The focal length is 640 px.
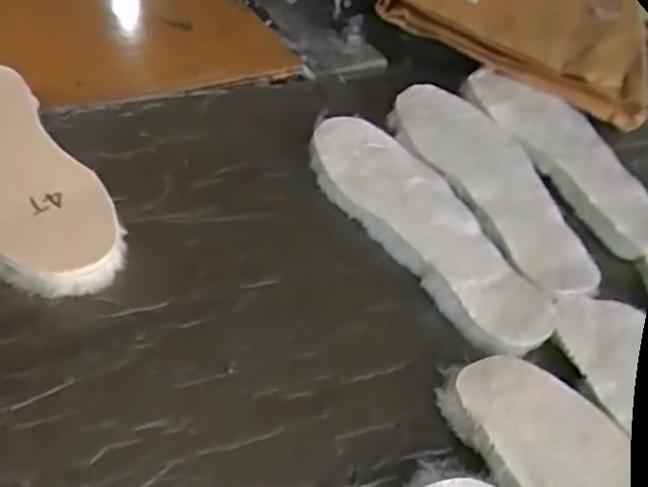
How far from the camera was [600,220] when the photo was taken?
51.8 centimetres

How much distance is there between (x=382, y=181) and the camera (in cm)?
52.5

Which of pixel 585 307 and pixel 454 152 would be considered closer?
pixel 585 307

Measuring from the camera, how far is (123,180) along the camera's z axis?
507 millimetres

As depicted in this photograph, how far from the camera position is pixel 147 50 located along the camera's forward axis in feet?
2.356

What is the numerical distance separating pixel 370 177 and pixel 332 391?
199 mm

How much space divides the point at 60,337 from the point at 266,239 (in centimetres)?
15.9

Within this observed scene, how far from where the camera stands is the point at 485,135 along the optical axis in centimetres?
58.7

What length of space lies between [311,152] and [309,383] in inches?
8.75

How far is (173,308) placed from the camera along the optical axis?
429 mm

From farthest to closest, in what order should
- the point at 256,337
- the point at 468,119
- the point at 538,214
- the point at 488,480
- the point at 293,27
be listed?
the point at 293,27, the point at 468,119, the point at 538,214, the point at 256,337, the point at 488,480

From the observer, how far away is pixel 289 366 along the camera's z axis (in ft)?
1.330

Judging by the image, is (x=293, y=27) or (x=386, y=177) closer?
(x=386, y=177)

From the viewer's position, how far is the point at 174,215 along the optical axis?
49.0 centimetres

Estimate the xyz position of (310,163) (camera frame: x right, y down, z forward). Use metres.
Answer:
(-0.012, -0.068, 0.541)

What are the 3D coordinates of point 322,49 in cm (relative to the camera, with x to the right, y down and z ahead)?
(-0.2, -21.5, 70.8)

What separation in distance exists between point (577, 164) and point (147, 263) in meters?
0.371

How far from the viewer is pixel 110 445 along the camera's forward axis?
355 mm

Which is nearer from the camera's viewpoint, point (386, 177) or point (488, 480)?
point (488, 480)

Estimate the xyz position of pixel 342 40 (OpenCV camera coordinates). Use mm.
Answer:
(22, -233, 735)

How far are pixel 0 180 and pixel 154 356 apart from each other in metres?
0.179

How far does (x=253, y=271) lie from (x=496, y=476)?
0.212 m

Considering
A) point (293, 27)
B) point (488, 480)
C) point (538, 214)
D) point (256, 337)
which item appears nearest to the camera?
point (488, 480)
